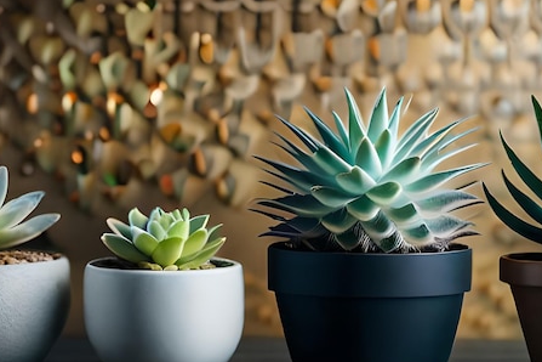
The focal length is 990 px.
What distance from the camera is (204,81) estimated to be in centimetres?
100

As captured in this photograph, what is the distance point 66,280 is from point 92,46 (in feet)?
0.90

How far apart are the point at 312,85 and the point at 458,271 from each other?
287 millimetres

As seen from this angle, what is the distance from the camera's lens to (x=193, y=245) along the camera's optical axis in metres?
0.80

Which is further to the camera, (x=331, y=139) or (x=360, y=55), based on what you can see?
(x=360, y=55)

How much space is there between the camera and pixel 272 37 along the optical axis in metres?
1.00

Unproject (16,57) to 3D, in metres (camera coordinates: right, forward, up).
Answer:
(-0.26, 1.01, 0.12)

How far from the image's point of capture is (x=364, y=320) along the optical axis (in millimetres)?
771

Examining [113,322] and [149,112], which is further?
[149,112]

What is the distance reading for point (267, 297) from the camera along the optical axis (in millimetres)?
1007

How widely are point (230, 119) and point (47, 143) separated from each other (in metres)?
0.19

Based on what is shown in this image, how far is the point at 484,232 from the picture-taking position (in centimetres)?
99

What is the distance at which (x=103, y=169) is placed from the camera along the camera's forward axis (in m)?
1.01

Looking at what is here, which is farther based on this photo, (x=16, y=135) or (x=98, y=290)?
(x=16, y=135)

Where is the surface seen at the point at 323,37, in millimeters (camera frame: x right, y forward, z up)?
(52, 998, 144)

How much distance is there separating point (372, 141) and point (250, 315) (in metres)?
0.27

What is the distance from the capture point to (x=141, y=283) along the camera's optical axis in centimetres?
78

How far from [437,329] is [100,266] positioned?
0.94 ft

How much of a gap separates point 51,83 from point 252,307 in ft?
1.00

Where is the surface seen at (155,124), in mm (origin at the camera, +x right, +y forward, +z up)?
(-117, 1006, 57)

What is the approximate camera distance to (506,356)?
92 cm
